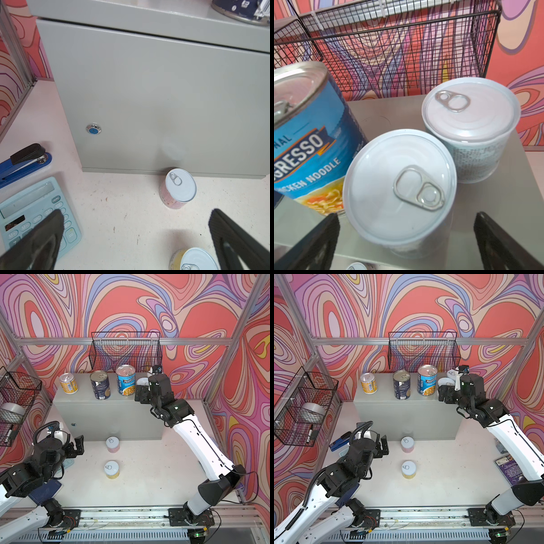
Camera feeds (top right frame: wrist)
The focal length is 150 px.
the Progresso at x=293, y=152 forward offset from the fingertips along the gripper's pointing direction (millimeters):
14
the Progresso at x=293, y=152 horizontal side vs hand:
left
